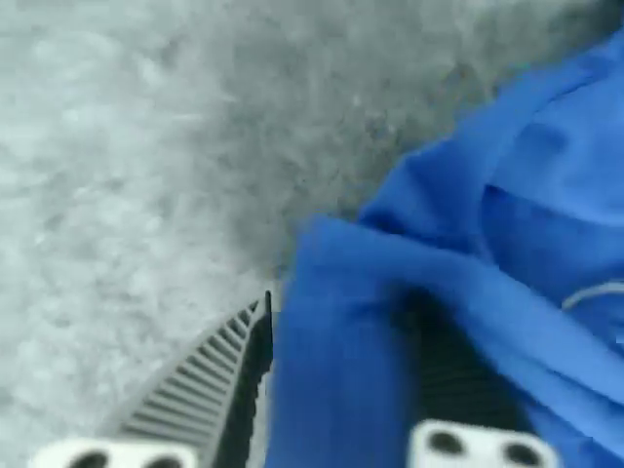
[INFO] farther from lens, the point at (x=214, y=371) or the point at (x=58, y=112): The point at (x=58, y=112)
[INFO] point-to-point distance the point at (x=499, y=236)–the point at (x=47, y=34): 136 mm
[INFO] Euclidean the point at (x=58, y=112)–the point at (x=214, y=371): 86 mm
